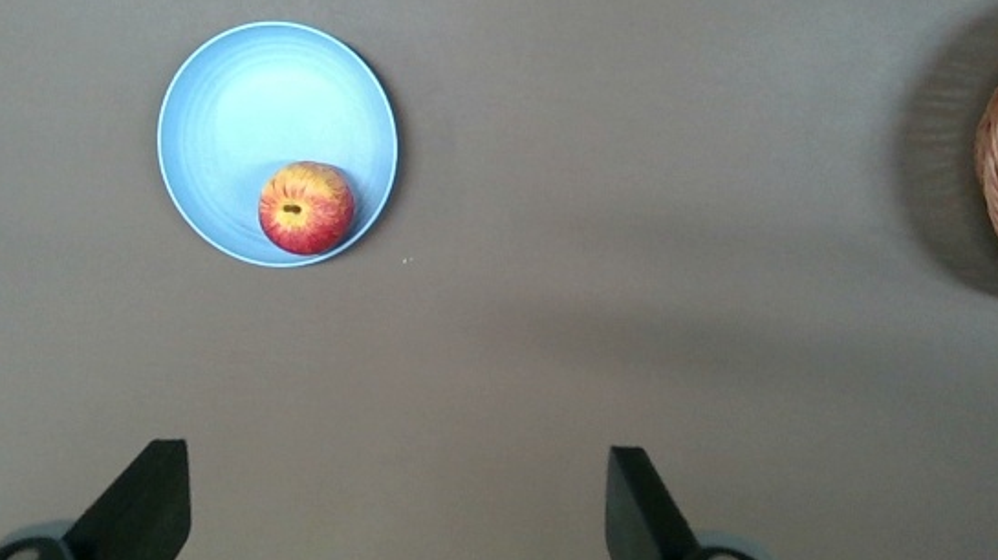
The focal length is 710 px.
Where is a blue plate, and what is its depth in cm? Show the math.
Location: (268, 97)
Opposite edges: (277, 22), (277, 266)
Span in the image = 266 - 22 = 244 px
Physical span ≈ 20.0 cm
Depth = focal length · physical span / span in the image = 710 · 20.0 / 244 = 58.2 cm
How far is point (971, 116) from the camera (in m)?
0.56
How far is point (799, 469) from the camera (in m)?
0.62
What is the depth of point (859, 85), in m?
0.56
